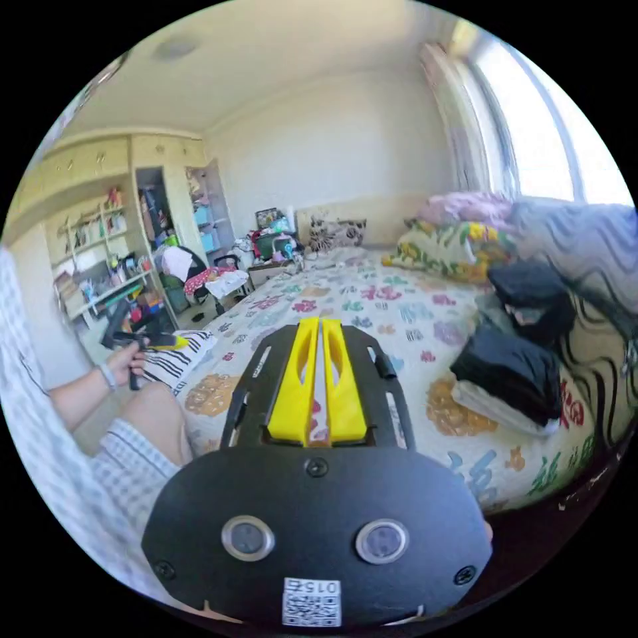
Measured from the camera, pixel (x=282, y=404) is 7 centimetres away.
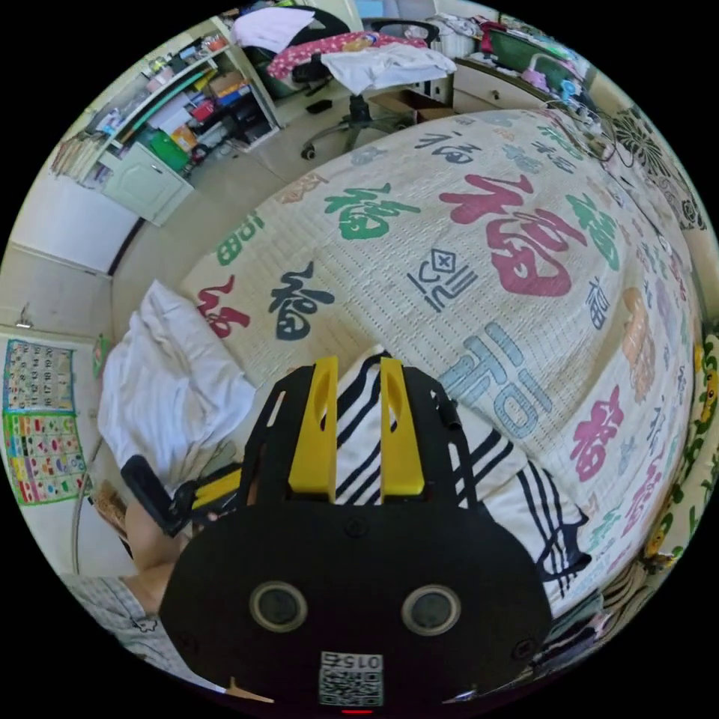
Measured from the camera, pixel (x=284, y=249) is 23 centimetres away.
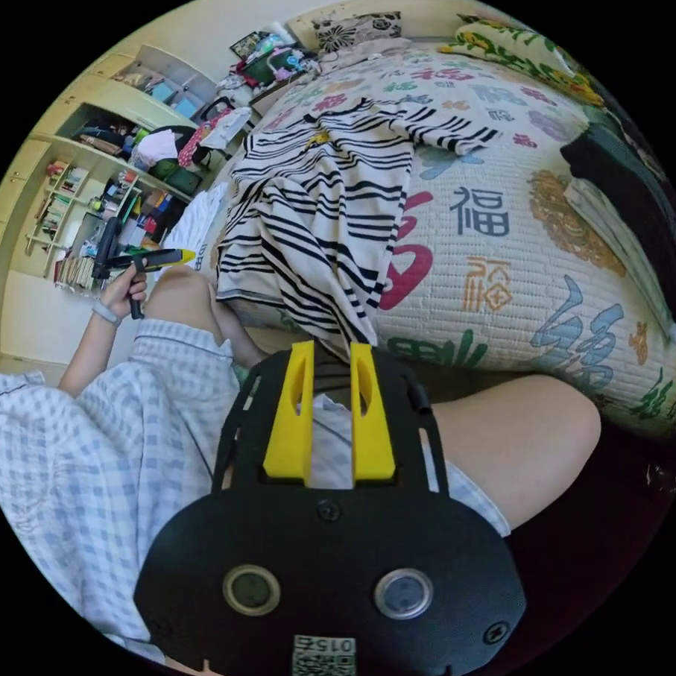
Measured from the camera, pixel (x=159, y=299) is 38 centimetres away.
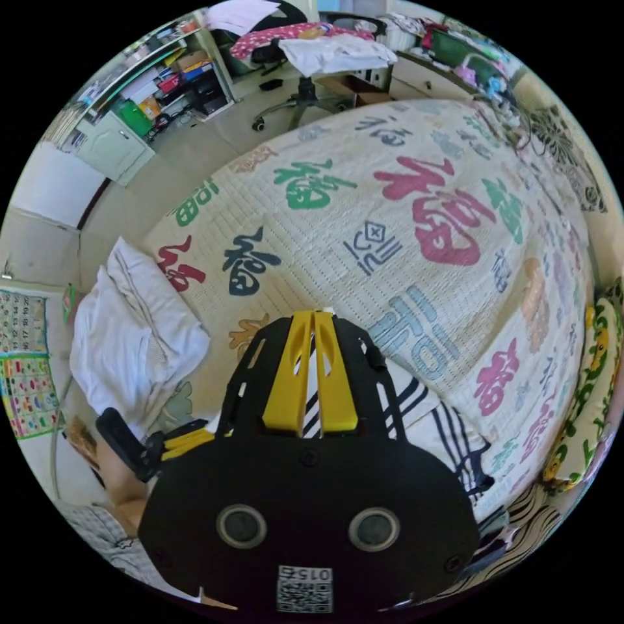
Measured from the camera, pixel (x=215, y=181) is 23 centimetres away.
